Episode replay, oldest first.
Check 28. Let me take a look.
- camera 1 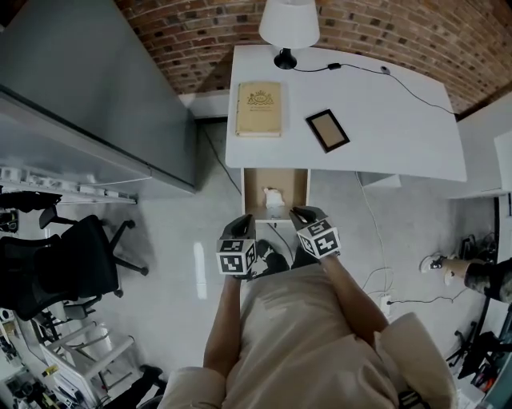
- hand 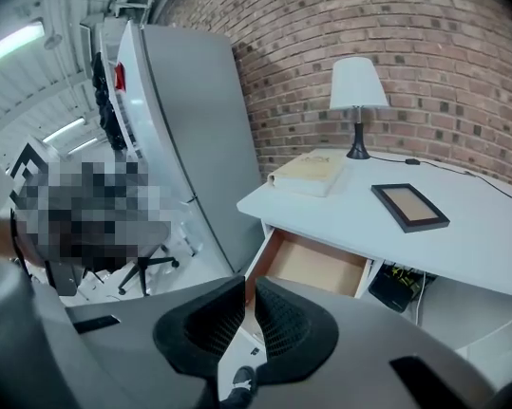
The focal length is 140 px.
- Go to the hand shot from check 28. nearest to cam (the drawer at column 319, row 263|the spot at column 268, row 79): The drawer at column 319, row 263.
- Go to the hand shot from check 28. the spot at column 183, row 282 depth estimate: 101 cm.
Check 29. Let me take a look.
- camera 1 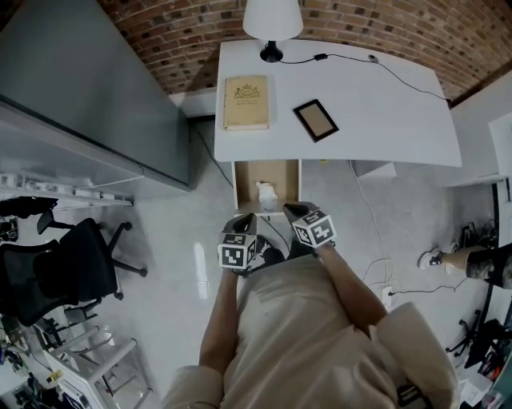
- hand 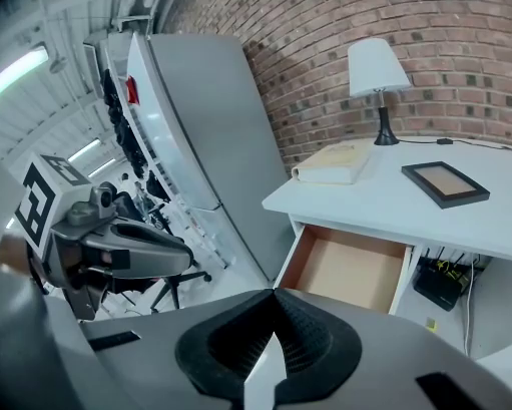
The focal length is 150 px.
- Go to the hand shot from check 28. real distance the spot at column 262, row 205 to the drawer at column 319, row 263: 27 cm.
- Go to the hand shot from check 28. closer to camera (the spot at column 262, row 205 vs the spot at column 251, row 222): The spot at column 262, row 205.
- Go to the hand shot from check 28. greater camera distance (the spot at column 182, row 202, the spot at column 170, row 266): The spot at column 170, row 266.
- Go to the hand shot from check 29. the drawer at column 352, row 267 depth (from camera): 36 cm.
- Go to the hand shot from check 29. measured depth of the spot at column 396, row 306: 18 cm.
